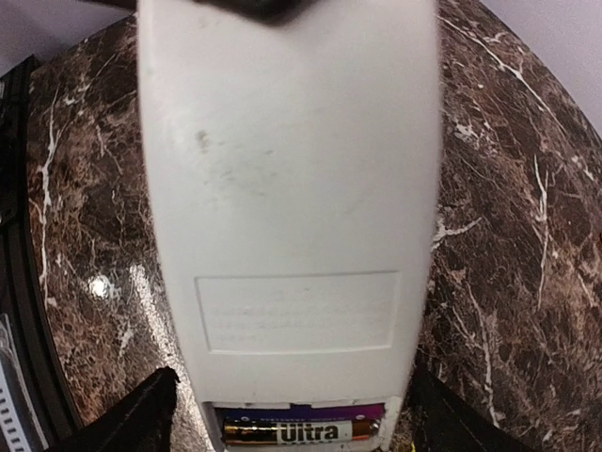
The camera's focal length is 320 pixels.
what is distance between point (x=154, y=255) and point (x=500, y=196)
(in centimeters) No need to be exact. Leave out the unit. 33
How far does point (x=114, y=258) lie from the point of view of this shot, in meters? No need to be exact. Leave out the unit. 0.26
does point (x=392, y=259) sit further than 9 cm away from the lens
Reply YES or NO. NO
